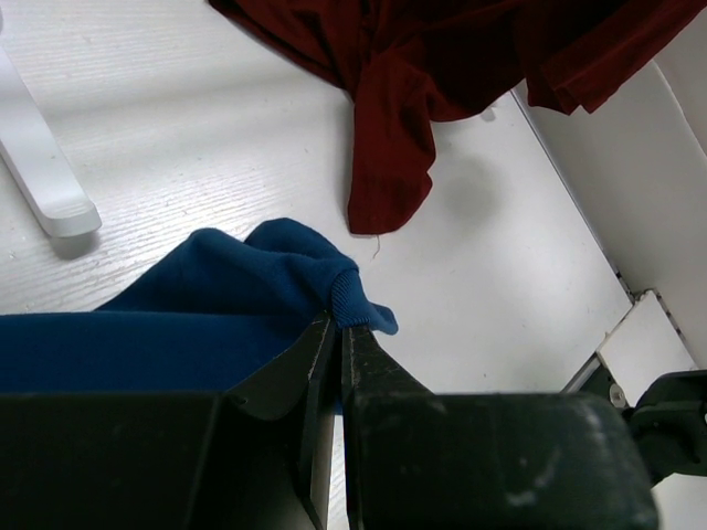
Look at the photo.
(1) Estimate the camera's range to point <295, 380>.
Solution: Approximately 8.6 centimetres
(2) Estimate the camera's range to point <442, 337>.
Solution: Approximately 41.9 centimetres
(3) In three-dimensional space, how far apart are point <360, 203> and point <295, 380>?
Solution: Approximately 32.2 centimetres
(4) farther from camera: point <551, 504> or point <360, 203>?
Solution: Point <360, 203>
